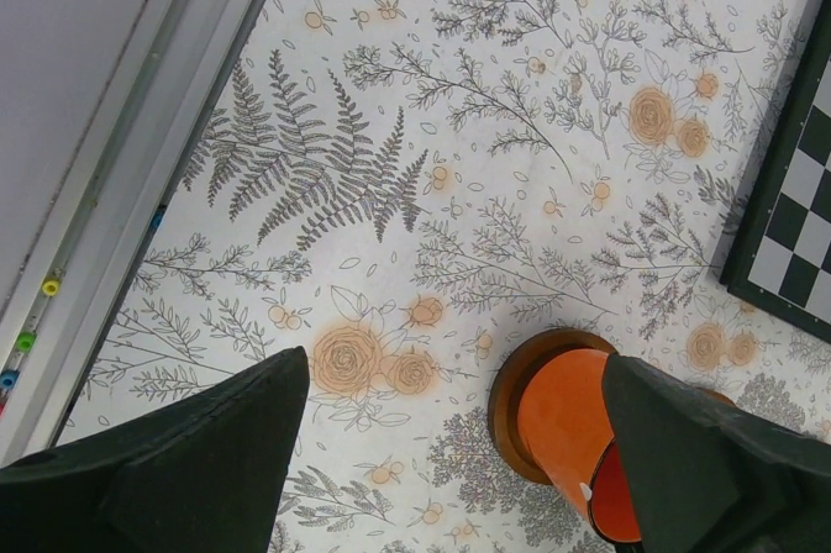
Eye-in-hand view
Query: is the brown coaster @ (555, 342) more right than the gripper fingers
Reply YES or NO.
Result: YES
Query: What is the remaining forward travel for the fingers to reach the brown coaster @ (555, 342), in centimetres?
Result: About 12.6 cm.
